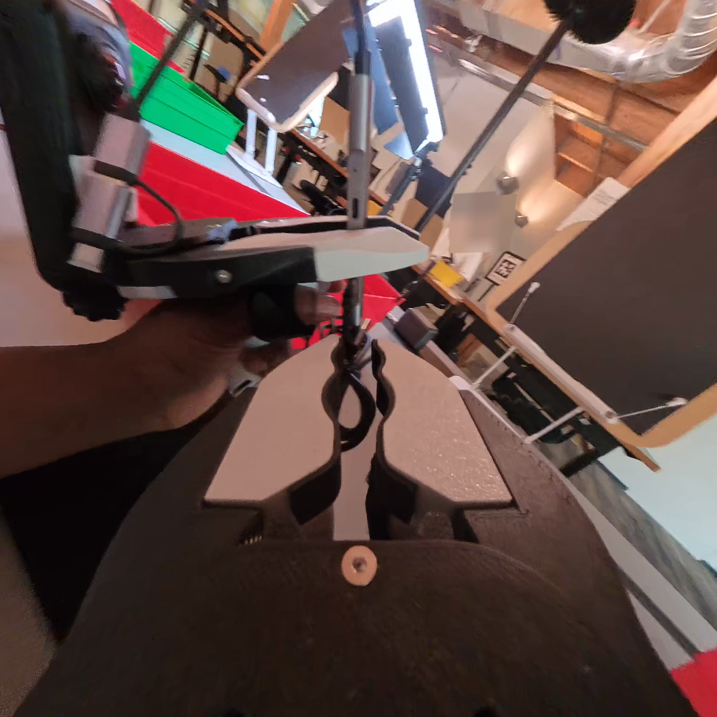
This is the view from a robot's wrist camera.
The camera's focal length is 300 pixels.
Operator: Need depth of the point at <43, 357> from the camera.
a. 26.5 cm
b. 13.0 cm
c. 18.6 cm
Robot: b
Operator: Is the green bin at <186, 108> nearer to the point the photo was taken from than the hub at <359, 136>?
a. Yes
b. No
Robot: b
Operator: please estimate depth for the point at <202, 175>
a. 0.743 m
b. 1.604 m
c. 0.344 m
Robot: c
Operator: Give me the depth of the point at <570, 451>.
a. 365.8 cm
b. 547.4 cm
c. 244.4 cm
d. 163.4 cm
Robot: a
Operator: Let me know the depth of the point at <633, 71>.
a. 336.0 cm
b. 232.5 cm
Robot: b
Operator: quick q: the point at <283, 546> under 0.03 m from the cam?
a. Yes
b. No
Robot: b
